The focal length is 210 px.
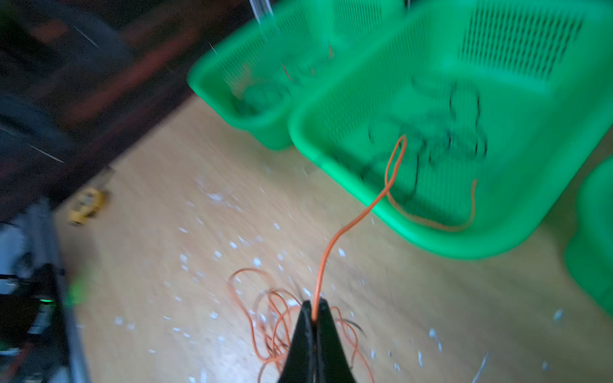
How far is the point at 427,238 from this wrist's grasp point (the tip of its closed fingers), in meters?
0.119

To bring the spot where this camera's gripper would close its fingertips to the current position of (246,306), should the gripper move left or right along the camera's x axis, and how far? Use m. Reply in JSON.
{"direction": "left", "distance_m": 0.083}

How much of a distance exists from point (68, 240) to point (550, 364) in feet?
2.364

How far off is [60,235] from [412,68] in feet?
2.423

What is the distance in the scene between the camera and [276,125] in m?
0.314

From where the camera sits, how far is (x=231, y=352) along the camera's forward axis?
0.820 ft

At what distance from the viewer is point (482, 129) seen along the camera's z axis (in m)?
0.309

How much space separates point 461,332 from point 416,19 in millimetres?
405

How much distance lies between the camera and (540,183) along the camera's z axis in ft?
0.560

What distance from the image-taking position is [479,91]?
1.132 feet

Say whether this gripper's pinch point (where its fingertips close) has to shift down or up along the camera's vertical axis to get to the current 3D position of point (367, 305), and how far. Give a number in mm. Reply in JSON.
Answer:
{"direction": "down", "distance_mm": 72}

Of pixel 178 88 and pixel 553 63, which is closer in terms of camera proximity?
pixel 553 63

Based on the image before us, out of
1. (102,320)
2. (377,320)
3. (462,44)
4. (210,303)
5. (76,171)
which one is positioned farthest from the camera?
(76,171)

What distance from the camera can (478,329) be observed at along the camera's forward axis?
208mm

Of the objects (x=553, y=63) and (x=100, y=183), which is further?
(x=100, y=183)

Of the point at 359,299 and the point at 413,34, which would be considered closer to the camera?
the point at 359,299

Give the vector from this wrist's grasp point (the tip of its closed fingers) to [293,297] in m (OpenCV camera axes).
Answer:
(-0.023, 0.075, 0.169)

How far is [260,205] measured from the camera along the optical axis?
0.346m

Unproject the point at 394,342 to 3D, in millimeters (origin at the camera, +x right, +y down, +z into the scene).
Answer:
(83, 147, 218)

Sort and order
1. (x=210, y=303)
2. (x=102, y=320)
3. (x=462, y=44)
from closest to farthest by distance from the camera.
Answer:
1. (x=210, y=303)
2. (x=102, y=320)
3. (x=462, y=44)

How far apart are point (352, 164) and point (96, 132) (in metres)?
0.625

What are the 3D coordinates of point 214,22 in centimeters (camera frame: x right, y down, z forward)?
(-27.8, -43.7, 60.1)

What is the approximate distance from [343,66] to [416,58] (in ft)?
0.510

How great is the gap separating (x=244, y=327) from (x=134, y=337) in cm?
16.1

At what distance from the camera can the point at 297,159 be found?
37.6 centimetres

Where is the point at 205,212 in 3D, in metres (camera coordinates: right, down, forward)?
(-0.185, 0.038, 0.368)

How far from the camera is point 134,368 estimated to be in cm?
26.8
